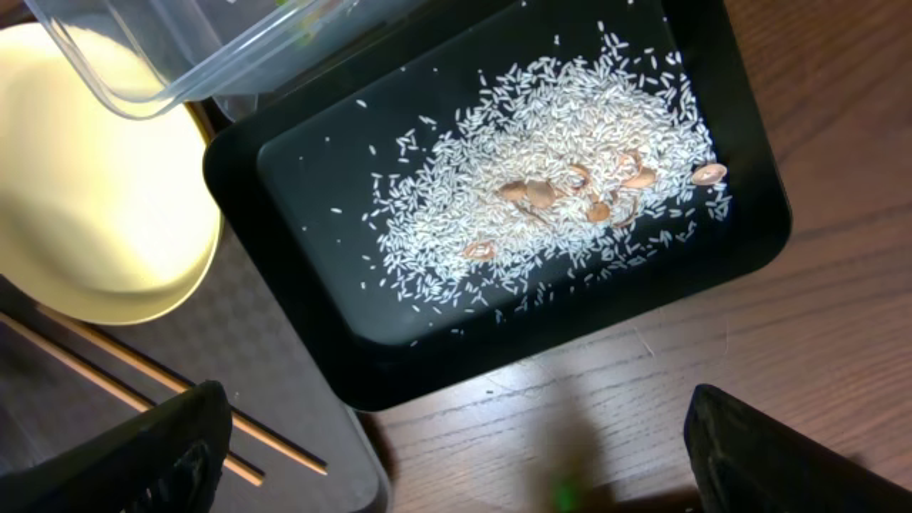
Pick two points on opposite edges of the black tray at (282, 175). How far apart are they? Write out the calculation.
Actual span ≈ 27.2 cm
Edges: (257, 265), (746, 80)
Span in the image = √((746 - 257)² + (265 - 80)²) = 523 px
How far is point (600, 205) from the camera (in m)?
0.269
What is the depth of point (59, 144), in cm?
29.6
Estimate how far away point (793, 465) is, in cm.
6.6
